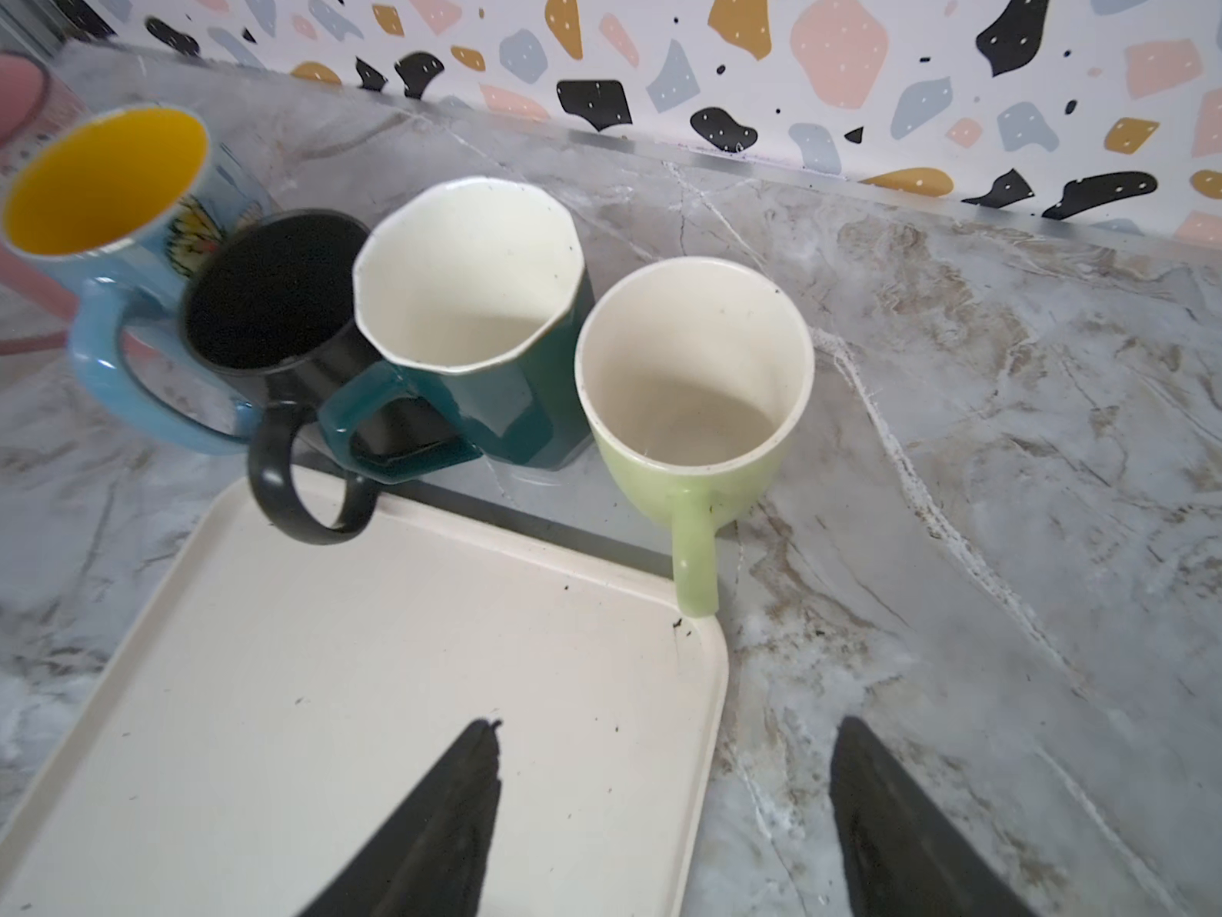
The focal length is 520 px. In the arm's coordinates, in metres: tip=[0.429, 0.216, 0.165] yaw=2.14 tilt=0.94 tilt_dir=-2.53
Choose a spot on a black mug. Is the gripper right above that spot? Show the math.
Black mug: at (269, 328)
Spot straight below the gripper: (682, 739)
Gap right in the picture ≈ -0.184 m
Gap up in the picture ≈ 0.159 m
Picture right, in the arm's axes = (cos(yaw), sin(yaw)) = (cos(2.14), sin(2.14)) = (-0.539, 0.842)
Picture up, in the arm's axes = (-sin(yaw), cos(yaw)) = (-0.842, -0.539)
Move = gap right * picture right + gap up * picture up = -0.184 * (-0.539, 0.842) + 0.159 * (-0.842, -0.539) = (-0.035, -0.241) m
New position = tip + move = (0.429, 0.216) + (-0.035, -0.241) = (0.394, -0.025) m
Distance to move = sqrt((-0.035)^2 + (-0.241)^2) = 0.244 m
Lined up (within 0.02 m)? 0.244 >= 0.02, so no
